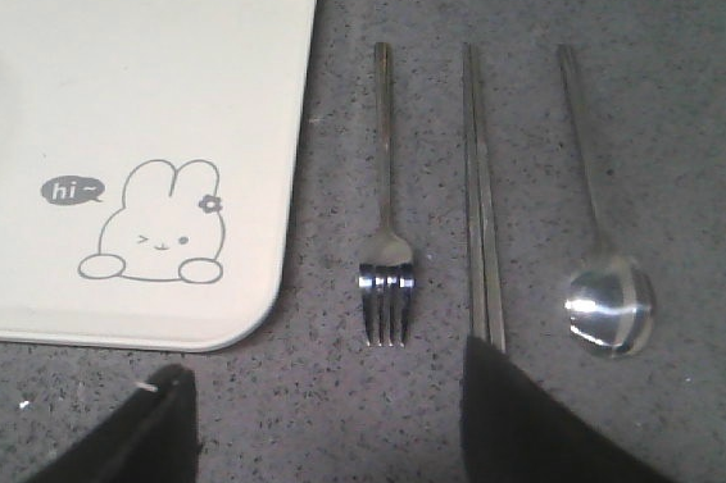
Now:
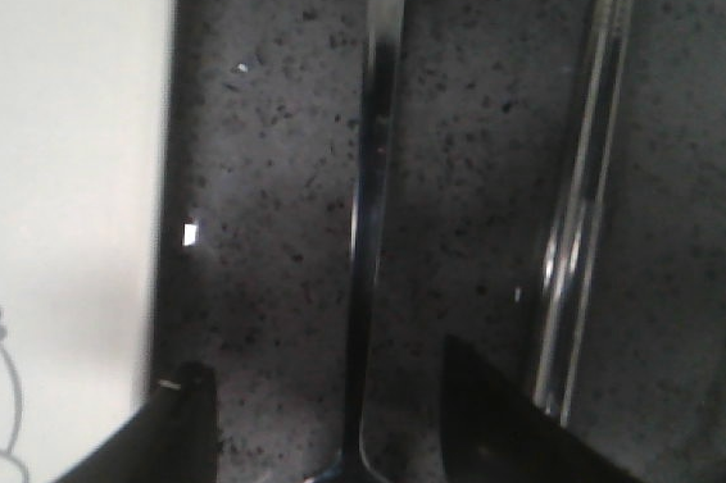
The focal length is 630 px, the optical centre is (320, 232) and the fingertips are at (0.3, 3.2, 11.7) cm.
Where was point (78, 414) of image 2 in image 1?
[251, 240]
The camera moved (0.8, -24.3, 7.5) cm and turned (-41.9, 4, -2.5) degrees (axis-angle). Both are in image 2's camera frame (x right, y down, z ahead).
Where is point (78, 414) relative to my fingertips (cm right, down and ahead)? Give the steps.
Match in image 1: (251, 240)
Lens distortion: small
Without the rotation = (251, 240) rotated by (41.9, -4, 2.5) degrees = (185, -329)
Shift in y = -329 − 414 = -743 px
Pixels from centre = -329 − 232 = -561 px
Depth = (focal length × move down − pixels from centre × move ahead) / shift = (630 × (-24.3) − (-561) × 7.5) / (-743) = (-15309 − (-4207.5)) / (-743) = -11101.5 / (-743) = 14.9 cm
Right of the camera = (x − centre x) × depth / focal length = (78 − 320) × 14.9 / 630 = -5.7 cm
Down from the camera = (y − centre y) × depth / focal length = (414 − 232) × 14.9 / 630 = 4.3 cm
From the fingertips = (right, down, depth) − fingertips = (-5.7, 4.3, 14.9) − (0.3, 3.2, 11.7) = (-6.0, 1.1, 3.2) cm
Between the fingers? no
